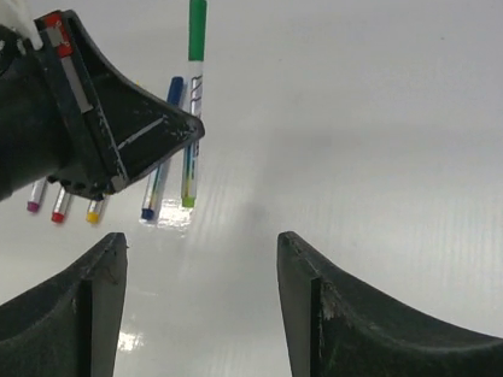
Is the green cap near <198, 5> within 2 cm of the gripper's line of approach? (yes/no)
No
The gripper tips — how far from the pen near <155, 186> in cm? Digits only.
26.9
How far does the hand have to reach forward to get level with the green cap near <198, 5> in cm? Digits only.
21.6
